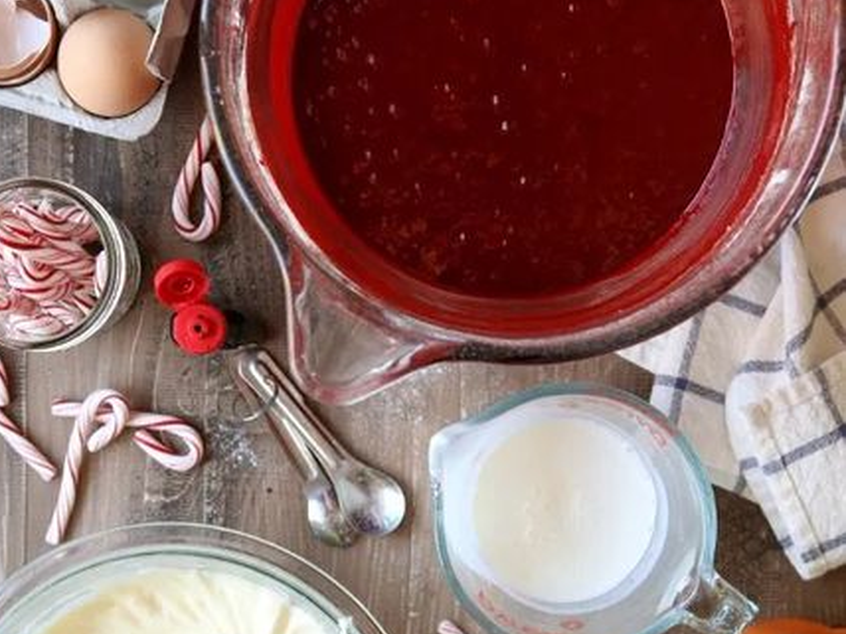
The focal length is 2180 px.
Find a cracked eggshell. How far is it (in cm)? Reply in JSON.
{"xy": [0, 34], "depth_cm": 93.0}
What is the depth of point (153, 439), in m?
0.94
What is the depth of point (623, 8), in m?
0.77
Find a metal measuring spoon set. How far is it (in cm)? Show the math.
Pixel: (321, 459)
Edge pixels: (240, 348), (380, 536)
Size in pixels = √((380 − 240)² + (536 − 348)²) = 234 px
Real size ≈ 10.1 cm
Depth = focal length × real size ÷ size in pixels = 2180 × 10.1 ÷ 234 = 94.1 cm
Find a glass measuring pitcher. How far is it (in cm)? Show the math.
Pixel: (635, 575)
Edge pixels: (433, 441), (746, 623)
Size in pixels = √((746 − 433)² + (623 − 441)²) = 362 px
Real size ≈ 15.0 cm
Depth = focal length × real size ÷ size in pixels = 2180 × 15.0 ÷ 362 = 90.3 cm
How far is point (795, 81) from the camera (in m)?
0.77
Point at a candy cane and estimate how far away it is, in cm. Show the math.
Pixel: (84, 439)
Edge pixels: (48, 542), (113, 390)
Size in pixels = √((113 − 48)² + (542 − 390)²) = 165 px
Real size ≈ 7.1 cm
Depth = focal length × real size ÷ size in pixels = 2180 × 7.1 ÷ 165 = 93.8 cm
